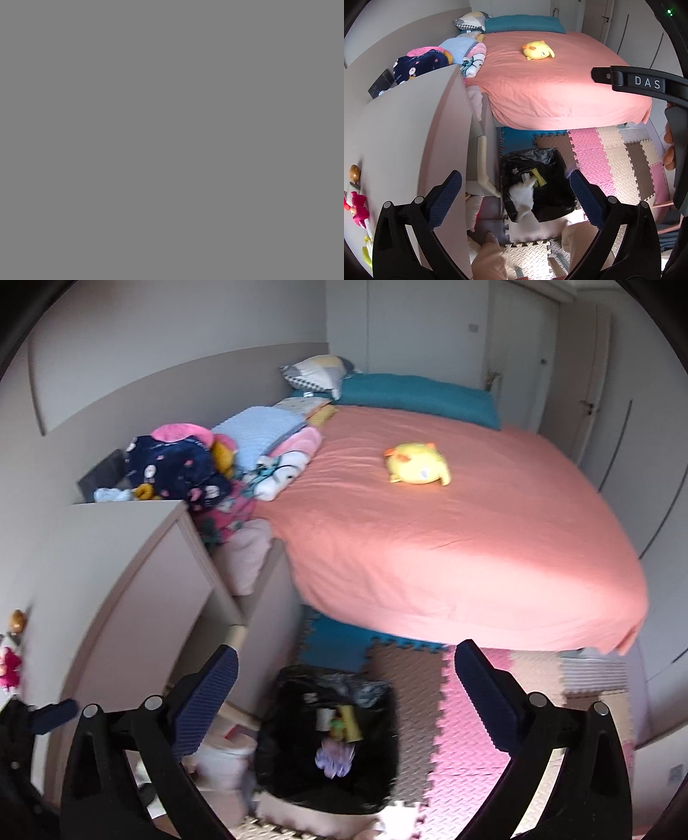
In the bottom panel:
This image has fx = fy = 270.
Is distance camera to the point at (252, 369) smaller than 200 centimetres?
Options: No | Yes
Yes
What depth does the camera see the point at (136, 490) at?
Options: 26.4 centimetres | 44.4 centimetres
44.4 centimetres
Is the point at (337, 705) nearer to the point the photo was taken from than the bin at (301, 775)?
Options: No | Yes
No
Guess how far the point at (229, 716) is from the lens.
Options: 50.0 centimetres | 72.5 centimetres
50.0 centimetres
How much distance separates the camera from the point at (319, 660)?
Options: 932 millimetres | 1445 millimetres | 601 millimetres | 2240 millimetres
932 millimetres
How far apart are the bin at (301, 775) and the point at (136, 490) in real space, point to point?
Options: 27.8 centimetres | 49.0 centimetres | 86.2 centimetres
86.2 centimetres
